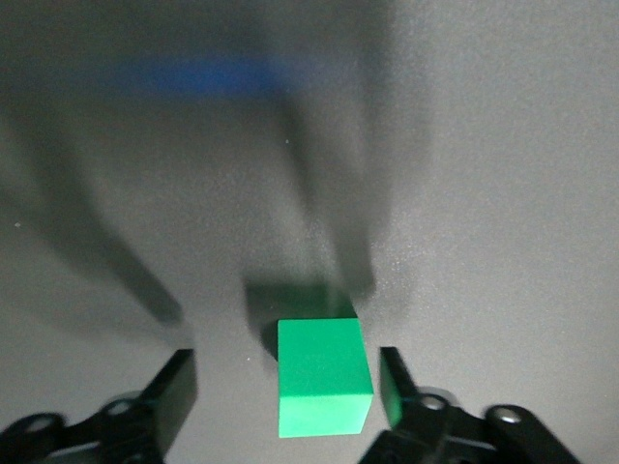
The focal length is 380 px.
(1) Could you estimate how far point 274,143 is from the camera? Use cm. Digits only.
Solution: 10.5
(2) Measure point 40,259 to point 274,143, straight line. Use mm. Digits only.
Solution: 90
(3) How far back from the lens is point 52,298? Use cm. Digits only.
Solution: 13.7
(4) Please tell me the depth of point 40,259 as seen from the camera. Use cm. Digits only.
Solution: 12.5
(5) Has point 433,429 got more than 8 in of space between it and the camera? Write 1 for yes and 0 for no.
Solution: 0
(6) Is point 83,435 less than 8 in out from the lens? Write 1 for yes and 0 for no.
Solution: 1
